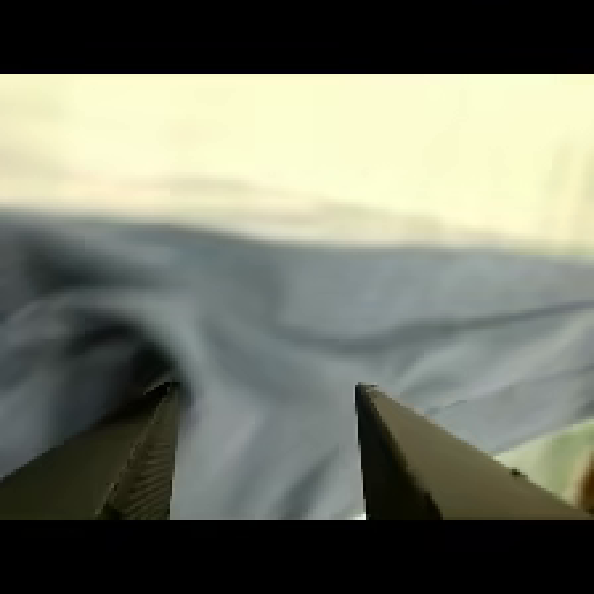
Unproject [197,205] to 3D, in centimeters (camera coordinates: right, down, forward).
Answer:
(-2.9, -3.8, 23.6)

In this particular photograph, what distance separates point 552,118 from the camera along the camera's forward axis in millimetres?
406

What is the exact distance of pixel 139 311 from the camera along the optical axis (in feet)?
0.760

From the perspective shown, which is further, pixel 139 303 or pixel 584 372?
pixel 584 372

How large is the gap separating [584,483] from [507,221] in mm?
410

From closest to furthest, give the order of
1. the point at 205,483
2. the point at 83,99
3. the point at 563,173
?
1. the point at 83,99
2. the point at 205,483
3. the point at 563,173

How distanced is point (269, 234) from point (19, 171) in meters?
0.107

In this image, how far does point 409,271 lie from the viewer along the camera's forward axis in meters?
0.344

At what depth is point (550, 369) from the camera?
52.3 centimetres

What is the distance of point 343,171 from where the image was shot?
0.285 metres

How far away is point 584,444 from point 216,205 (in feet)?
1.805

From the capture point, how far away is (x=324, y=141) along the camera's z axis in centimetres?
27.2

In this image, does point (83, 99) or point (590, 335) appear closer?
point (83, 99)

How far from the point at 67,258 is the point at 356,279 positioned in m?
0.152

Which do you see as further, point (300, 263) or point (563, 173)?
point (563, 173)

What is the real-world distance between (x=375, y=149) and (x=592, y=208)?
0.897 feet

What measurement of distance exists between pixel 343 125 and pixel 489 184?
13.9cm

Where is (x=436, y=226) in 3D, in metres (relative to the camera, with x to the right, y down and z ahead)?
(0.088, -0.044, 0.350)

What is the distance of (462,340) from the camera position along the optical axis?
40.7 centimetres

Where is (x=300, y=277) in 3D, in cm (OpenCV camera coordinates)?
(1.1, -1.4, 28.6)

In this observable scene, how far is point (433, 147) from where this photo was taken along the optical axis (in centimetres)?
32.6

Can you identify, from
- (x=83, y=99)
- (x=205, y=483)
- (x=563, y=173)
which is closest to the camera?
(x=83, y=99)

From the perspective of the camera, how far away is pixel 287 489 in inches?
12.79
